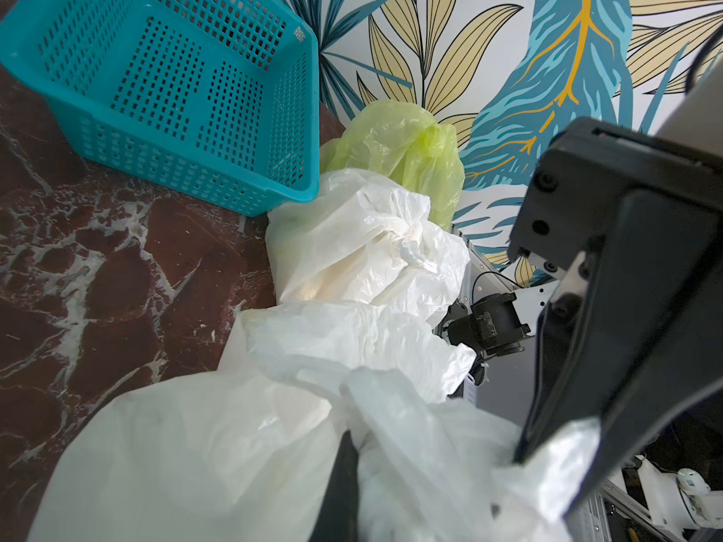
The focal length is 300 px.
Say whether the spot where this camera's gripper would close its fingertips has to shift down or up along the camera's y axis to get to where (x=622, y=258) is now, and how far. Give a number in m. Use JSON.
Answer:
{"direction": "up", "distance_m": 0.053}

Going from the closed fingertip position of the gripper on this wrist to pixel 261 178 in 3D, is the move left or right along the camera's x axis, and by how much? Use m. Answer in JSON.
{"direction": "left", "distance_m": 0.102}

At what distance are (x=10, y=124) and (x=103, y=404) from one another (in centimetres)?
26.1

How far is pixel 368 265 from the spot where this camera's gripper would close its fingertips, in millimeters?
241

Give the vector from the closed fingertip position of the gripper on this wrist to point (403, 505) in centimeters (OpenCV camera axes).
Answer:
(1.0, -0.2, -2.8)

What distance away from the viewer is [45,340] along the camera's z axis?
24.1 cm

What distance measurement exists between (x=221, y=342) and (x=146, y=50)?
1.254 feet

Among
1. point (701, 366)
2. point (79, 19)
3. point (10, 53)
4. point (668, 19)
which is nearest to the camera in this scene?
point (701, 366)

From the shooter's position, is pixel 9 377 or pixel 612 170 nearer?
pixel 612 170

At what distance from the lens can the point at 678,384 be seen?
0.222 feet

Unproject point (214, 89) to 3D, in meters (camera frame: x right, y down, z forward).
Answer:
(-0.220, -0.254, 0.451)

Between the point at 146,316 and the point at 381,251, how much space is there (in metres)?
0.241

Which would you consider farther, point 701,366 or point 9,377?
point 9,377

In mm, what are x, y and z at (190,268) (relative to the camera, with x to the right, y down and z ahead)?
(-190, -3, 334)

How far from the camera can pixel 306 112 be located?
41.7cm

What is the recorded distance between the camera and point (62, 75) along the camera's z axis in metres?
0.273

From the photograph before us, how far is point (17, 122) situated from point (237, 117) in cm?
24.0

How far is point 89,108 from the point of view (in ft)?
0.751

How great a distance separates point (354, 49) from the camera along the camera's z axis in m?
0.589

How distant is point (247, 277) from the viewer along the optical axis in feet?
1.225

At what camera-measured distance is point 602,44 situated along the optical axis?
488mm

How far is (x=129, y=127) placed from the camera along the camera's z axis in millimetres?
243

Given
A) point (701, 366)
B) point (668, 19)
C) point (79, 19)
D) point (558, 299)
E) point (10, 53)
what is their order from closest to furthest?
point (701, 366), point (558, 299), point (10, 53), point (79, 19), point (668, 19)

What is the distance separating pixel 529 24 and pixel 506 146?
0.191 meters

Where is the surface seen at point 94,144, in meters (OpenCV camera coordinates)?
(-0.251, -0.111, 0.281)

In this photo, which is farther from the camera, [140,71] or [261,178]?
[140,71]

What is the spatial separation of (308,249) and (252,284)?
3.78 inches
